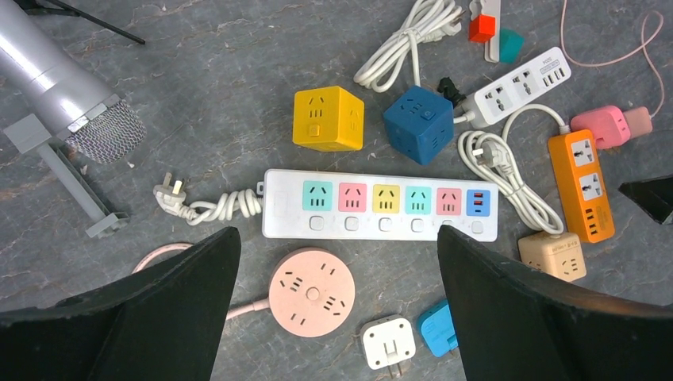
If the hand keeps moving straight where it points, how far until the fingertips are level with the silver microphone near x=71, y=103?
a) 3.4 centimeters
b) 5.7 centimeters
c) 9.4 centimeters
c
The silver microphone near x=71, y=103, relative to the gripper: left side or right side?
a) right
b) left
b
